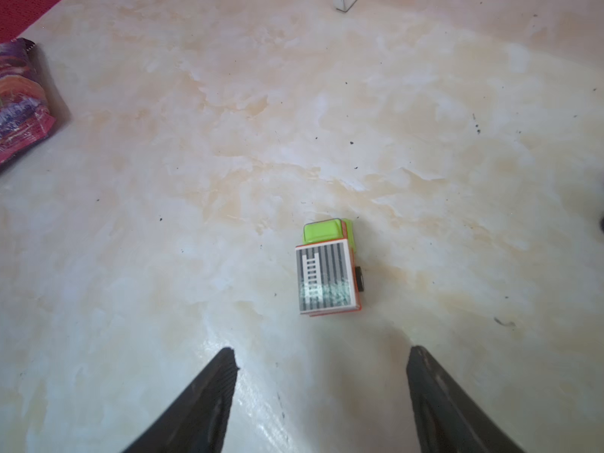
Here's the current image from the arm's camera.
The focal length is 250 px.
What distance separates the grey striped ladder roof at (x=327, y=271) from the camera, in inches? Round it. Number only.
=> 5
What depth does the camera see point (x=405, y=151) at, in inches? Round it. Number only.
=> 6
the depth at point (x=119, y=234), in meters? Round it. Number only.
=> 0.20
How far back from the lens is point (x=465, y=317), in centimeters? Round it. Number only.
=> 13
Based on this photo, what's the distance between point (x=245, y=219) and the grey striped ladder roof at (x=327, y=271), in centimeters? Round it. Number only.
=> 8
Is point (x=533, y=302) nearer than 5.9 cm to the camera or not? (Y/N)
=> N
